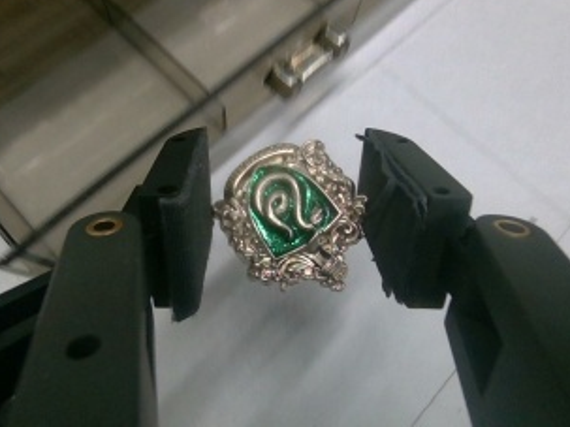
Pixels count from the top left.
The width of the silver crest badge is 3.0 cm.
The silver crest badge appears at a camera distance of 9.5 cm.
